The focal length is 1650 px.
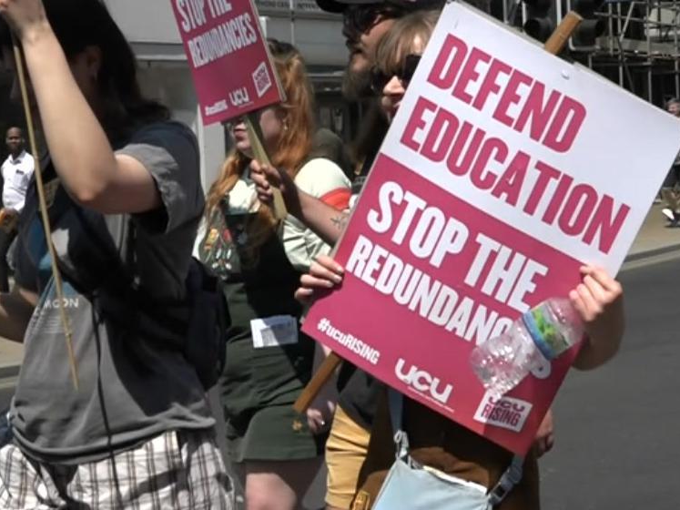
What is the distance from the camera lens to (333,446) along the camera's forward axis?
4.06m

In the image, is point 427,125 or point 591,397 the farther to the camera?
point 591,397

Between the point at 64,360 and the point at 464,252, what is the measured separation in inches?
30.8

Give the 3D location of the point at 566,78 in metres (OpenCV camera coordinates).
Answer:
(0.42, -0.32, 3.02)

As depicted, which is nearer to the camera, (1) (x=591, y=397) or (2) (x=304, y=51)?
(1) (x=591, y=397)

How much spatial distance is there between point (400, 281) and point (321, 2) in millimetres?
1584

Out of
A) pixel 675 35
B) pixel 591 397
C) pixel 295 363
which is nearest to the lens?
pixel 295 363

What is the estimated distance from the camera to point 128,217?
3069mm

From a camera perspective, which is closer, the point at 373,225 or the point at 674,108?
the point at 373,225

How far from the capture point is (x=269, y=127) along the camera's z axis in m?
4.62

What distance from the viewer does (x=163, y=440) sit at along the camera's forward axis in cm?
312

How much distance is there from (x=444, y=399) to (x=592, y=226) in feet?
1.41

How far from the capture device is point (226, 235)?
4640 mm

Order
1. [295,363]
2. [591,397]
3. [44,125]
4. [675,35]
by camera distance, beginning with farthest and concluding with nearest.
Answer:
[675,35]
[591,397]
[295,363]
[44,125]

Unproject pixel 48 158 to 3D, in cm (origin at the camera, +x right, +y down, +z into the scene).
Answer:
(-56, -19, 319)

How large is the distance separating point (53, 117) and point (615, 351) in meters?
1.10

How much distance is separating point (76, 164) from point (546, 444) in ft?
3.84

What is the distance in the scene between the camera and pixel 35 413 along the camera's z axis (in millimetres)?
3149

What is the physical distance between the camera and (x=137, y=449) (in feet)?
10.2

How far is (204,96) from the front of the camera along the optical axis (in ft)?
12.2

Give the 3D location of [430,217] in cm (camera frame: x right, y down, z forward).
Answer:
(17, -7, 310)

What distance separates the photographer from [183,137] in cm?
309

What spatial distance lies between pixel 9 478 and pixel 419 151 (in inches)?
40.5
